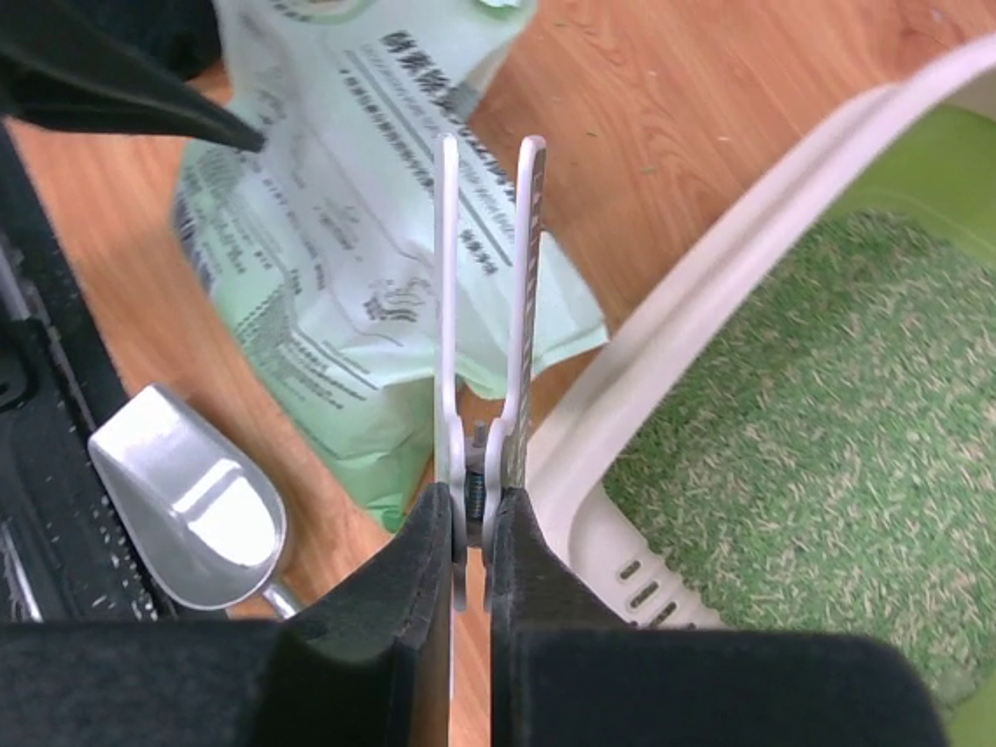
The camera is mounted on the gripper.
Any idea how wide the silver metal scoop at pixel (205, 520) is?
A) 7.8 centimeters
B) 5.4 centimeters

A

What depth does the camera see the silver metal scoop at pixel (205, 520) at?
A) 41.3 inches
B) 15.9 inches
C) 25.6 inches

B

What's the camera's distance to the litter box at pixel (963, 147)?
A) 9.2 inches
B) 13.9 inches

B

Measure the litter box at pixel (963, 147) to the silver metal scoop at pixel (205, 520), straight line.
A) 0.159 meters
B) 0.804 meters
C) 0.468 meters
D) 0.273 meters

C

